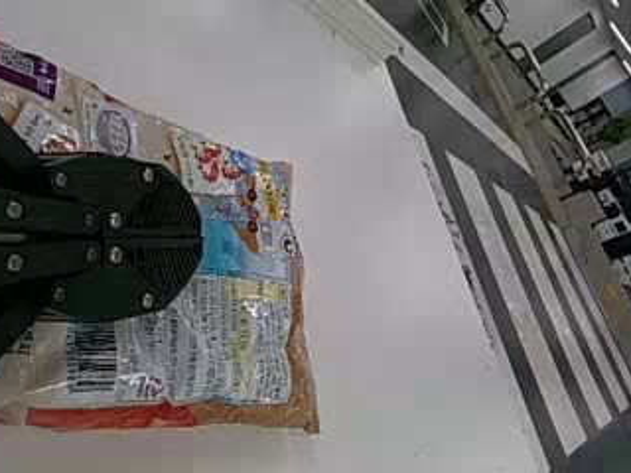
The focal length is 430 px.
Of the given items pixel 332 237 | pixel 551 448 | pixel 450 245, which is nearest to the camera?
pixel 332 237

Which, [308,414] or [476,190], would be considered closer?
[308,414]

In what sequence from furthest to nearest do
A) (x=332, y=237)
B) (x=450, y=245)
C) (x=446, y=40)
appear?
(x=446, y=40) → (x=450, y=245) → (x=332, y=237)

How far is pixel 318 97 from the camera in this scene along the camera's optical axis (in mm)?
456

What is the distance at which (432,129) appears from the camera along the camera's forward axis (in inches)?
133.44

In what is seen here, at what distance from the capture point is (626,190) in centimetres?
833.1

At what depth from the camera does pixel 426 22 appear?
17.199 ft

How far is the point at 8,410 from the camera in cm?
15.7

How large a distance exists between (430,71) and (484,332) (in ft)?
13.87

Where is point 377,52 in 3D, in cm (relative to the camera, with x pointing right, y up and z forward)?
(9.3, 27.5, 63.3)

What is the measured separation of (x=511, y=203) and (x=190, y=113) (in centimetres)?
446.7

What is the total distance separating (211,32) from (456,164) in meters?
3.35

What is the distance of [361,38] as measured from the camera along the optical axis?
60.5 centimetres

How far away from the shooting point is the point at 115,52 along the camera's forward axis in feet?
0.92

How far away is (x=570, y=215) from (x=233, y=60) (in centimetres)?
663.4

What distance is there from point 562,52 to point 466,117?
28.191 ft

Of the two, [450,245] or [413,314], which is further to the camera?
[450,245]

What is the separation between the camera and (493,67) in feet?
23.51

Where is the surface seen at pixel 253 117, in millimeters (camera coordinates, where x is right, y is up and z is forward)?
(-51, 99, 358)

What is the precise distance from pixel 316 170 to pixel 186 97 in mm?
129

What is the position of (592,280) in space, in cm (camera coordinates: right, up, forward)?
(385.3, -61.8, 575.8)

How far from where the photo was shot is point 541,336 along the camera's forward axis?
3.10 metres

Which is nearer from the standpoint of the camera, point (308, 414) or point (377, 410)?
point (308, 414)
